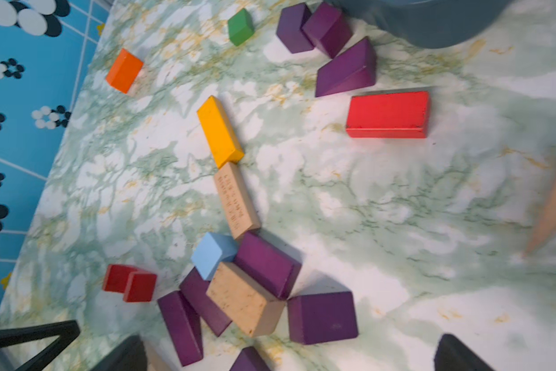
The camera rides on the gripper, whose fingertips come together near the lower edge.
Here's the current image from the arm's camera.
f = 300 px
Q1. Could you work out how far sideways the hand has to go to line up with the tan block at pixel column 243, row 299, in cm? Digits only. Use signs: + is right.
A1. -3.2

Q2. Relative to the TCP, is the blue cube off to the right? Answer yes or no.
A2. no

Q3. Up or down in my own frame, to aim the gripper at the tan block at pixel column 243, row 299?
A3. down

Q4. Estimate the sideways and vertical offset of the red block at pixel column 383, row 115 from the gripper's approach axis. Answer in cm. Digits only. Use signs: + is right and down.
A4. (7.5, -2.8)

